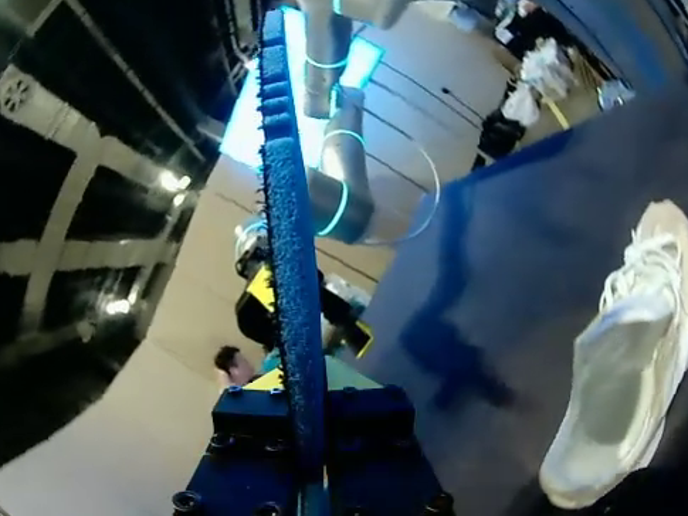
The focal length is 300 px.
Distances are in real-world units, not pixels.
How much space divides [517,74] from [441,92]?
3.002ft

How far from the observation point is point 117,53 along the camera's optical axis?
96.15 inches

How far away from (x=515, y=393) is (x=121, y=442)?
8.135ft

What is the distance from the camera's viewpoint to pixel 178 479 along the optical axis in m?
1.491

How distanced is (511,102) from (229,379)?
285.6 cm

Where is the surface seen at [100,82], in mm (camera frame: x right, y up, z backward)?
(-3234, 2341, -2490)

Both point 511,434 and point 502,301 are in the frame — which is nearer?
point 511,434

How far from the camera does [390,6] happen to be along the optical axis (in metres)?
0.324

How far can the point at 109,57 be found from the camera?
2385 millimetres

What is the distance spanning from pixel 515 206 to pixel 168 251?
21.837 ft

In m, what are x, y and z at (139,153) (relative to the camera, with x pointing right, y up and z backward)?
(-3.397, 1.728, -3.953)

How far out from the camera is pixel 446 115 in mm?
2212

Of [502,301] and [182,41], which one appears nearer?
[502,301]

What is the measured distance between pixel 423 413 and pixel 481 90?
8.915 ft

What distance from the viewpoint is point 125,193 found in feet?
13.357

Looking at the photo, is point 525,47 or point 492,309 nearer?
point 492,309

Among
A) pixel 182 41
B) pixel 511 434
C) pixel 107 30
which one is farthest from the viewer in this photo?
pixel 182 41

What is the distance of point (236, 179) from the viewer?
209.7 cm

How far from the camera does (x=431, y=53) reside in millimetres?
2101

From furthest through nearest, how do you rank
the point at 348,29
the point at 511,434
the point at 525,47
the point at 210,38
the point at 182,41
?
the point at 210,38
the point at 182,41
the point at 525,47
the point at 348,29
the point at 511,434

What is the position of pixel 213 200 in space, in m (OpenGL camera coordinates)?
(-1.007, 0.441, -2.140)

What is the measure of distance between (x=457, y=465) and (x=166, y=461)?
89.99 inches

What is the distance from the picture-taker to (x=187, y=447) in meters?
1.781
